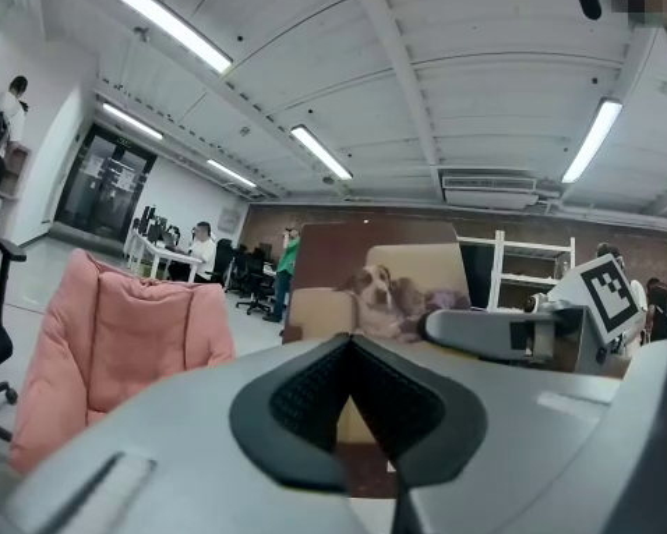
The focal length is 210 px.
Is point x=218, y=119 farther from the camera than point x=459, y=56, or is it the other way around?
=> point x=218, y=119
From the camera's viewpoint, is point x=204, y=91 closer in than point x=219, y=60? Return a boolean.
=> false
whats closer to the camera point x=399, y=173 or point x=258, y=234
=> point x=399, y=173
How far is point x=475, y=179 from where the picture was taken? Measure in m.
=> 2.40 m
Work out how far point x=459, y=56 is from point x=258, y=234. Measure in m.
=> 5.07 m
